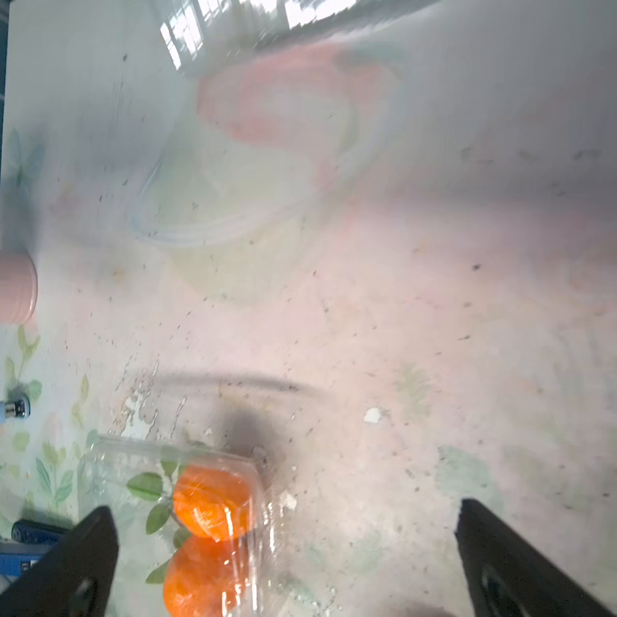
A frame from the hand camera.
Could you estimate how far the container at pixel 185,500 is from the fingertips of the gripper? From the fingertips, the distance to the container at pixel 185,500 comes to 16.8 centimeters.
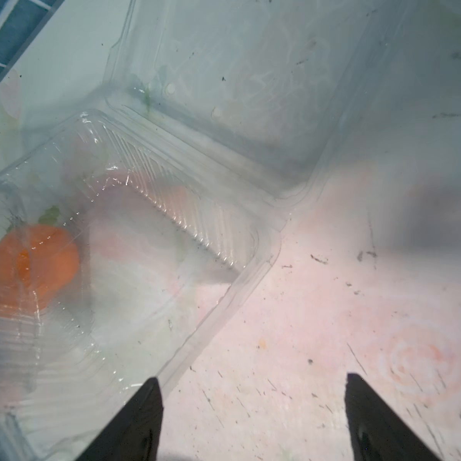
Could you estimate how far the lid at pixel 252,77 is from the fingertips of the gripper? From the fingertips, the distance to the lid at pixel 252,77 comes to 15.8 centimeters.
